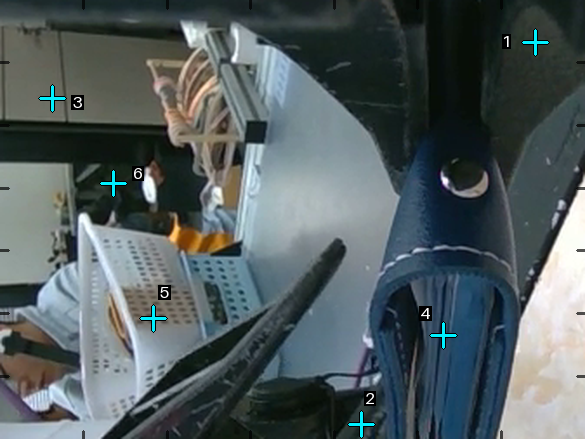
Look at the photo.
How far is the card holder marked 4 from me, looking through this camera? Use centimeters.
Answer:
11.5 centimetres.
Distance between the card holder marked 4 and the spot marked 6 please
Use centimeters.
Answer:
562.1 centimetres.
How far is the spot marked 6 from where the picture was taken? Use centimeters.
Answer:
559.6 centimetres.
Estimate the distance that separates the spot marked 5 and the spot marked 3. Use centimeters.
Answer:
439.1 centimetres.
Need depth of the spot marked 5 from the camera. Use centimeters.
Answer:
87.4 centimetres.
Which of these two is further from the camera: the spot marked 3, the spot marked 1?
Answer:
The spot marked 3.
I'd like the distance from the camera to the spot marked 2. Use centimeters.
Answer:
18.3 centimetres.
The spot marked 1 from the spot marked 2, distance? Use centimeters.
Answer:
12.8 centimetres.
